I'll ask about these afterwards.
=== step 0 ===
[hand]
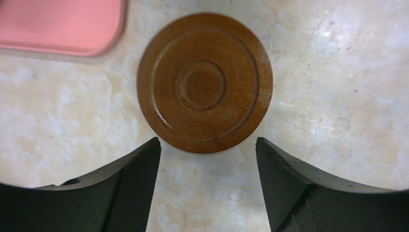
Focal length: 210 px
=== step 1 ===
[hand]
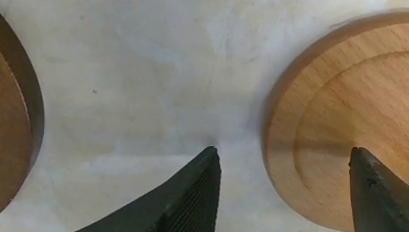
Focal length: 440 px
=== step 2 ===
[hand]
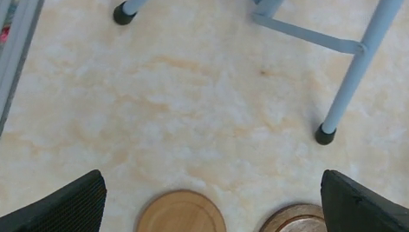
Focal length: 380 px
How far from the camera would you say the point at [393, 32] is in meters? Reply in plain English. 0.445m or so.
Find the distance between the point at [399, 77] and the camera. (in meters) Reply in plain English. I'd estimate 0.437m.
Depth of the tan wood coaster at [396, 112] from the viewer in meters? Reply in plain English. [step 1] The depth is 0.140m.
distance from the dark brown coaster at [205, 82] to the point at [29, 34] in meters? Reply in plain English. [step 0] About 0.187m apart.
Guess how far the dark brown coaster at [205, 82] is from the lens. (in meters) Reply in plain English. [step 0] The depth is 0.165m.
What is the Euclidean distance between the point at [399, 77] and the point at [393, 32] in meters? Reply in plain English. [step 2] I'd say 0.055m.
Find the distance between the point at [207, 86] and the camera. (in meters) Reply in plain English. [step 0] 0.165m from the camera.
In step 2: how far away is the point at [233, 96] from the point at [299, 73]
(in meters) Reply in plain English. 0.081m or so.
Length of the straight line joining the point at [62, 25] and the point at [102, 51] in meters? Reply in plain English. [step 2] They're about 0.048m apart.
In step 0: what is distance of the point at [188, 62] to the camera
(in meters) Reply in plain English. Around 0.167m.
